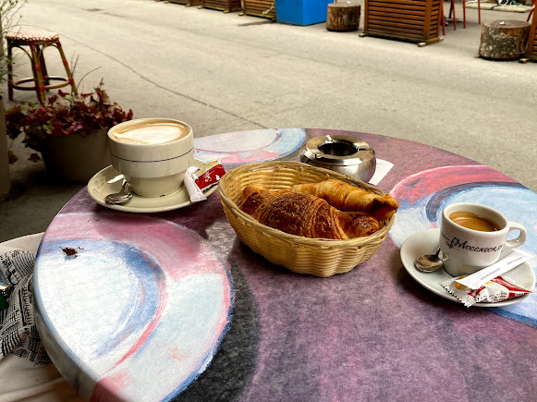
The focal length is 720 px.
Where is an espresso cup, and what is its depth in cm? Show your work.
Position in the image: (474, 237)
Opposite edges: (440, 247), (520, 224)
Apparent size = √((520 − 440)² + (247 − 224)²) = 83 px
Actual size ≈ 7.8 cm
Distance from the camera = focal length × actual size ÷ apparent size = 720 × 7.8 ÷ 83 = 67.7 cm
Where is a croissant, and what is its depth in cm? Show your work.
Position in the image: (305, 214)
Opposite edges: (242, 201), (377, 229)
Apparent size = √((377 − 242)² + (229 − 201)²) = 138 px
Actual size ≈ 13.1 cm
Distance from the camera = focal length × actual size ÷ apparent size = 720 × 13.1 ÷ 138 = 68.3 cm
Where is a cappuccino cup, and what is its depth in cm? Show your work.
Position in the image: (152, 154)
Opposite edges: (108, 140), (189, 166)
Apparent size = √((189 − 108)² + (166 − 140)²) = 85 px
Actual size ≈ 9.2 cm
Distance from the camera = focal length × actual size ÷ apparent size = 720 × 9.2 ÷ 85 = 77.9 cm
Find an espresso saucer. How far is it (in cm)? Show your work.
Position in the image: (441, 275)
Opposite edges: (400, 253), (533, 289)
Apparent size = √((533 − 400)² + (289 − 253)²) = 138 px
Actual size ≈ 13.3 cm
Distance from the camera = focal length × actual size ÷ apparent size = 720 × 13.3 ÷ 138 = 69.4 cm
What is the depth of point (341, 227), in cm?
68.2
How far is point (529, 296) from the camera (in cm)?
65.9
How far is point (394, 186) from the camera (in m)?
0.850
